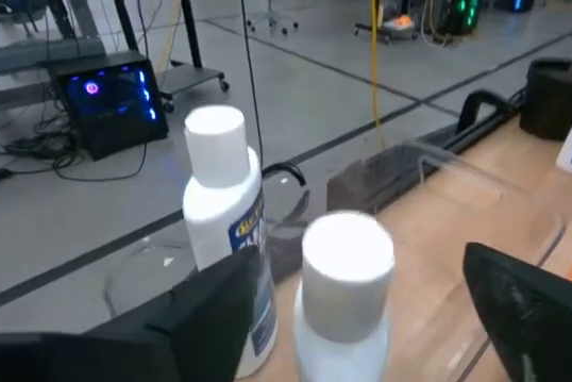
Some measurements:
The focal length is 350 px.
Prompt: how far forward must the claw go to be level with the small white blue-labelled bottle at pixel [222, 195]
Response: 5.2 cm

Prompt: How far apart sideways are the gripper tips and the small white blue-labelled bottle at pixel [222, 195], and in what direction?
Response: 5.9 cm to the left

